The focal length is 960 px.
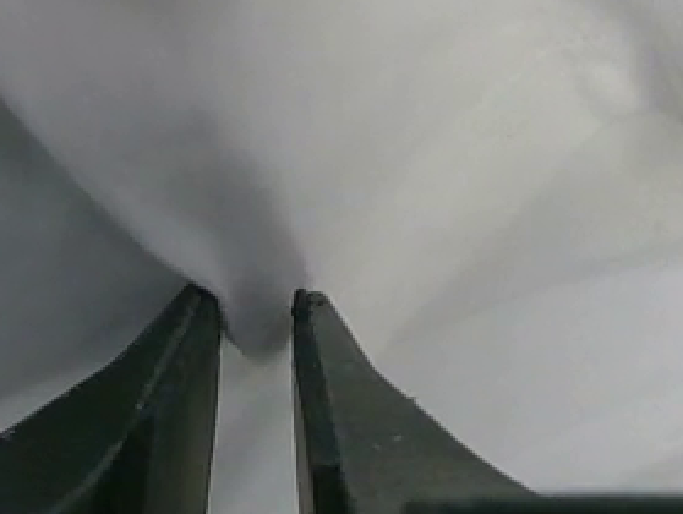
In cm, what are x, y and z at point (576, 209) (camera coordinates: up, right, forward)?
(0.9, 4.5, 18.5)

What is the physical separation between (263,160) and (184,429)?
49 millimetres

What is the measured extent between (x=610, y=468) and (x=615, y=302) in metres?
0.053

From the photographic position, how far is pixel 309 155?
14.6cm

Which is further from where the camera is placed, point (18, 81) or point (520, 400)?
point (520, 400)

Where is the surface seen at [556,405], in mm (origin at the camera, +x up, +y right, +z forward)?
(-33, 48, 218)

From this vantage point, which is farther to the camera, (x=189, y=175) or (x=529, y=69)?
(x=529, y=69)

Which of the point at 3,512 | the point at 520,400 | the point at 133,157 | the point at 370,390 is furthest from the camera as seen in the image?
the point at 520,400

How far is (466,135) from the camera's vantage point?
0.161 metres

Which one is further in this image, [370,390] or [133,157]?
[133,157]

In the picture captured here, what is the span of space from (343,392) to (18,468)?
3.5 centimetres

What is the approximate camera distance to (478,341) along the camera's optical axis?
194 mm

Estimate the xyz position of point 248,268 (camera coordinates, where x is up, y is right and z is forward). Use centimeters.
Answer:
(-0.2, -1.5, 15.3)

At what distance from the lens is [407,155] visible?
0.515 feet

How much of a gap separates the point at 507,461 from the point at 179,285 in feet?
0.334

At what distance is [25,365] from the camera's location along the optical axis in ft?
0.471

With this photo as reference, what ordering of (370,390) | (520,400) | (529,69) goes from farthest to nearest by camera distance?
(520,400)
(529,69)
(370,390)

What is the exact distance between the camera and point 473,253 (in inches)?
7.00

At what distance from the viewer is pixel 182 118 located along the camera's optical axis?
0.131m

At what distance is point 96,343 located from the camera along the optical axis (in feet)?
0.485

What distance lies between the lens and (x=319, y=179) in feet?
0.490

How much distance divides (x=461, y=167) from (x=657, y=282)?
0.071 meters

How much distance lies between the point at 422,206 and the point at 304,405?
6.6 cm
